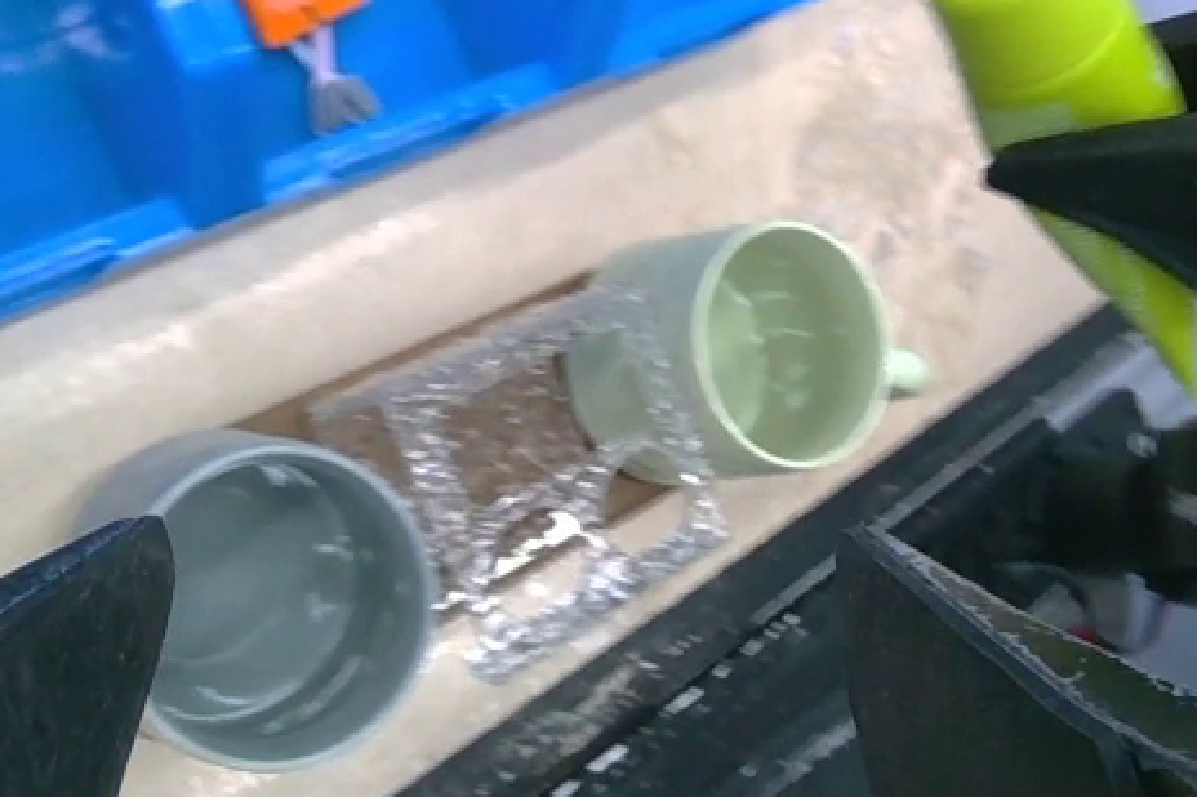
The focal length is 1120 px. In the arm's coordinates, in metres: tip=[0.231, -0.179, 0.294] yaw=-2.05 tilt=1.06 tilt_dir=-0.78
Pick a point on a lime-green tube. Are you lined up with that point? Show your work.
Lime-green tube: at (1051, 42)
Spot straight below the gripper: (149, 528)
Offset right in the picture ~ 0.091 m
Offset up in the picture ~ 0.082 m
Picture right, in the arm's axes = (cos(yaw), sin(yaw)) = (cos(-2.05), sin(-2.05)) = (-0.461, -0.887)
Picture up, in the arm's axes = (-sin(yaw), cos(yaw)) = (0.887, -0.461)
Move = offset right * picture right + offset up * picture up = 0.091 * (-0.461, -0.887) + 0.082 * (0.887, -0.461) = (0.031, -0.119) m
New position = tip + move = (0.231, -0.179) + (0.031, -0.119) = (0.262, -0.298) m
Length of the move = sqrt(0.031**2 + (-0.119)**2) = 0.123 m
Lined up (within 0.02 m)? 0.123 >= 0.02, so no
